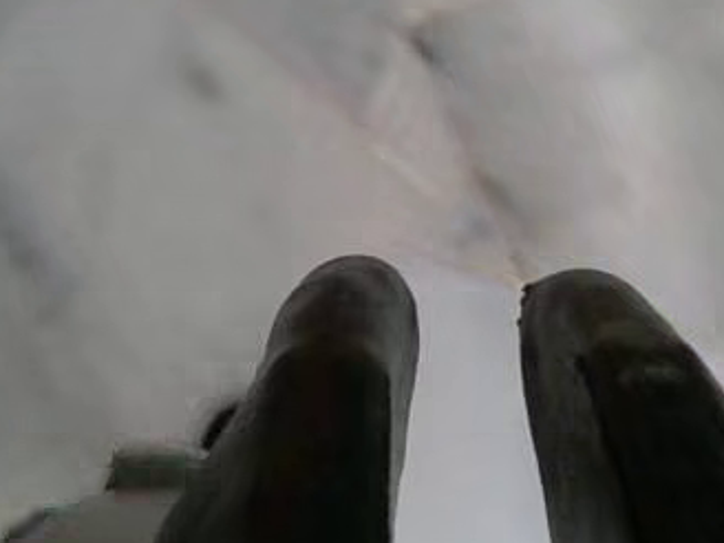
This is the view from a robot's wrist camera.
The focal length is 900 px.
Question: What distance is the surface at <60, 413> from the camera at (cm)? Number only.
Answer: 66.6

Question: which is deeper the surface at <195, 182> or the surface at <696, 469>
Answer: surface at <195, 182>

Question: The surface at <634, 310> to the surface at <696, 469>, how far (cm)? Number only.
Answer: 2.3

